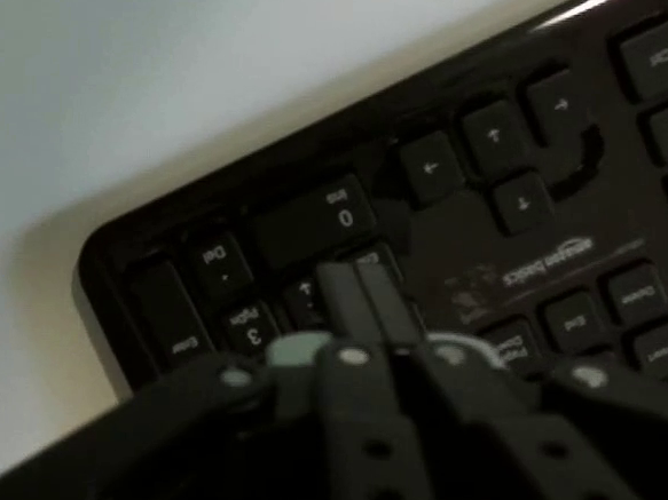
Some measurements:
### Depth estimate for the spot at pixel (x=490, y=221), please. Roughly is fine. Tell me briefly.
Seen from the camera, the spot at pixel (x=490, y=221) lies at a depth of 0.25 meters.

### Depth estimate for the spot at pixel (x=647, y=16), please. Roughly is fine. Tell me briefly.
Seen from the camera, the spot at pixel (x=647, y=16) lies at a depth of 0.24 meters.

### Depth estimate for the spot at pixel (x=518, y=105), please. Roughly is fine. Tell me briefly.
Seen from the camera, the spot at pixel (x=518, y=105) lies at a depth of 0.24 meters.

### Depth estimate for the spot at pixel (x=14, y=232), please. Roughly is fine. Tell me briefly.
Seen from the camera, the spot at pixel (x=14, y=232) lies at a depth of 0.24 meters.

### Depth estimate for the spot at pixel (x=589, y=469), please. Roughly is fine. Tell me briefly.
Seen from the camera, the spot at pixel (x=589, y=469) lies at a depth of 0.10 meters.

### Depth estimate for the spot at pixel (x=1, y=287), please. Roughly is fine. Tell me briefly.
Seen from the camera, the spot at pixel (x=1, y=287) lies at a depth of 0.24 meters.

